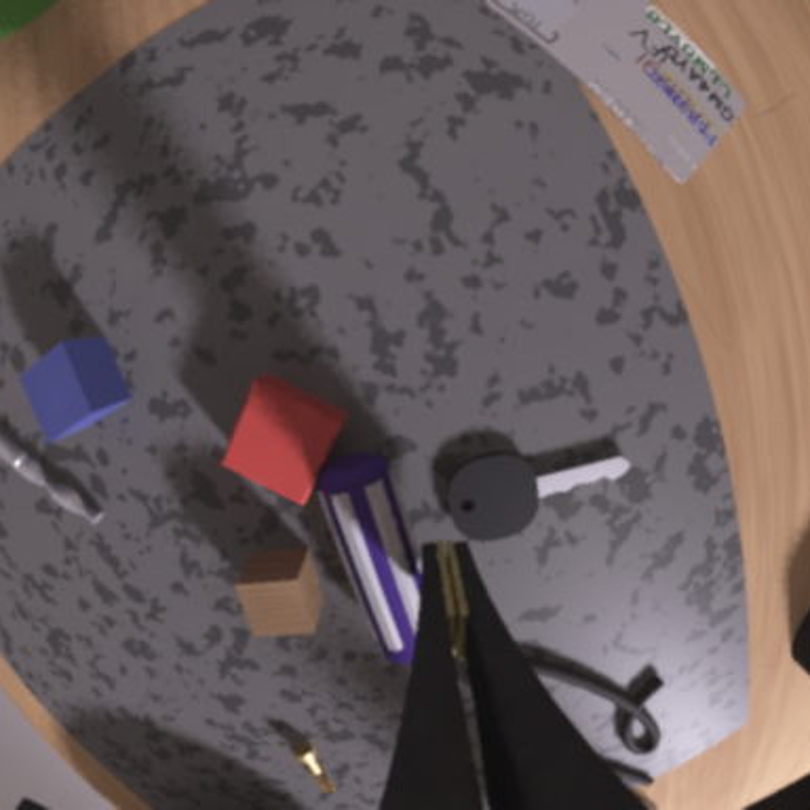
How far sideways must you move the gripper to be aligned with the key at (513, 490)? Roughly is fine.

0.02 m to the right

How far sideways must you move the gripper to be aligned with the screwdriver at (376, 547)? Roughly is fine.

0.02 m to the left

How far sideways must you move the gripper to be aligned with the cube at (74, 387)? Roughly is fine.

0.10 m to the left

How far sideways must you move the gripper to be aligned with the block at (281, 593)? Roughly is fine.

0.05 m to the left

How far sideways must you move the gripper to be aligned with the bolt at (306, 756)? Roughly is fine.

0.05 m to the left

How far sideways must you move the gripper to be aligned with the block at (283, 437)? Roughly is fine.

0.04 m to the left

